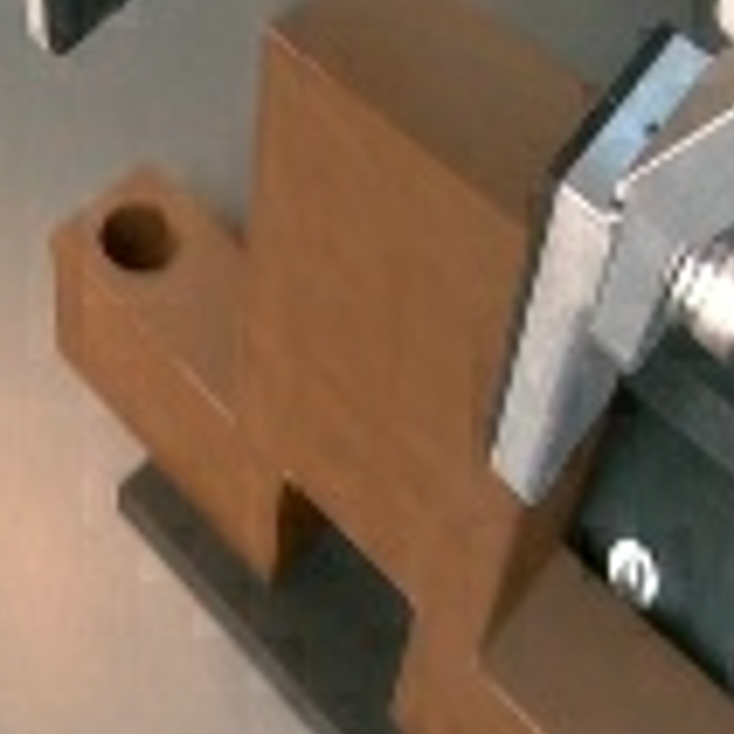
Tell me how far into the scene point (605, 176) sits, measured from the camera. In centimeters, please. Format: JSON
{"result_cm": 10.4}

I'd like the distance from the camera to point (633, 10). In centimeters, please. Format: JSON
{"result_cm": 24.4}

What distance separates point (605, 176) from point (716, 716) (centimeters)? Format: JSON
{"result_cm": 12.3}

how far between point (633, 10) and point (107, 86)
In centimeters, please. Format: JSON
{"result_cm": 14.0}

